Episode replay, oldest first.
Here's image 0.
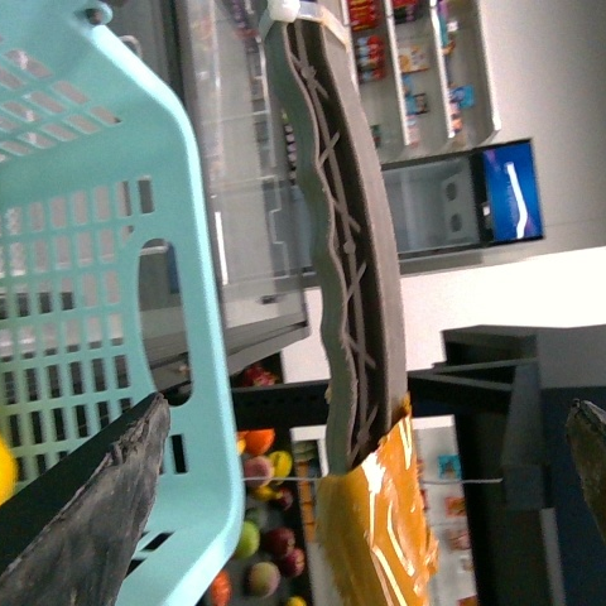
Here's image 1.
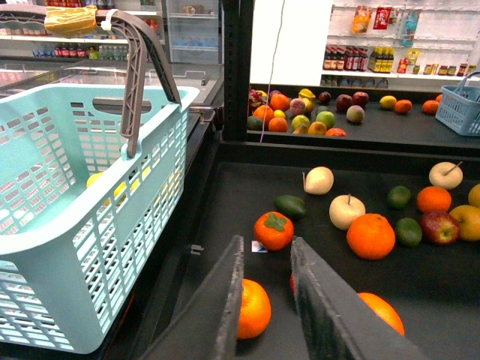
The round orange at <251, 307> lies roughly 15.9 inches from the fingertips.
